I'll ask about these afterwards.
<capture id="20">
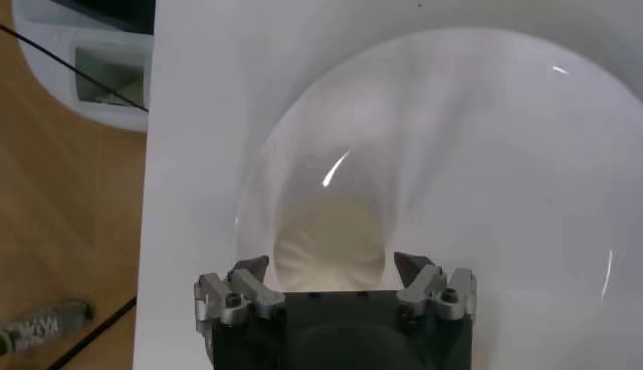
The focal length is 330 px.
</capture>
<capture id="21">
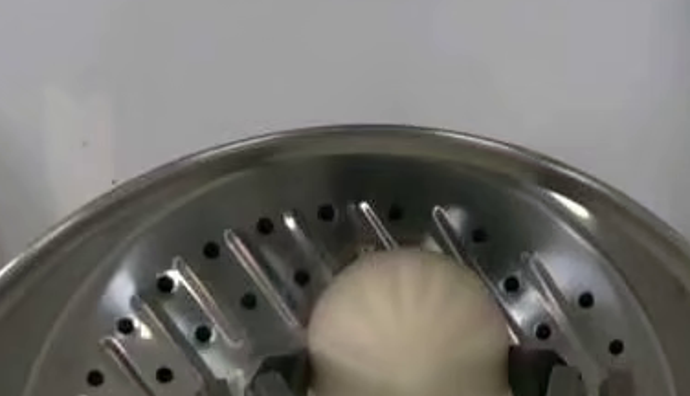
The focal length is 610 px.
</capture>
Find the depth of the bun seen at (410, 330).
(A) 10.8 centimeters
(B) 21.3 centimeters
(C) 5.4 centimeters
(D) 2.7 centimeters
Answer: (B) 21.3 centimeters
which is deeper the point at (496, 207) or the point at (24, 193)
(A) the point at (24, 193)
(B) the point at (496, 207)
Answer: (A) the point at (24, 193)
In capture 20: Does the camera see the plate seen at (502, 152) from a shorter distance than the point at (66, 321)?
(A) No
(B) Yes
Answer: (B) Yes
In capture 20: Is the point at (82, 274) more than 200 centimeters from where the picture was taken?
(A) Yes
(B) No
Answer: (B) No
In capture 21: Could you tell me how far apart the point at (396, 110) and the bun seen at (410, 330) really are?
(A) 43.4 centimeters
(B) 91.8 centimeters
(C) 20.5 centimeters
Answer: (C) 20.5 centimeters
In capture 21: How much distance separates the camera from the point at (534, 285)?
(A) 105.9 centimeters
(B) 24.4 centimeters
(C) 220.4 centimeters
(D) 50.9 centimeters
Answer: (B) 24.4 centimeters
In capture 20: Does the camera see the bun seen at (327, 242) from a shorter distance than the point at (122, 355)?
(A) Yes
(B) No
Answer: (A) Yes
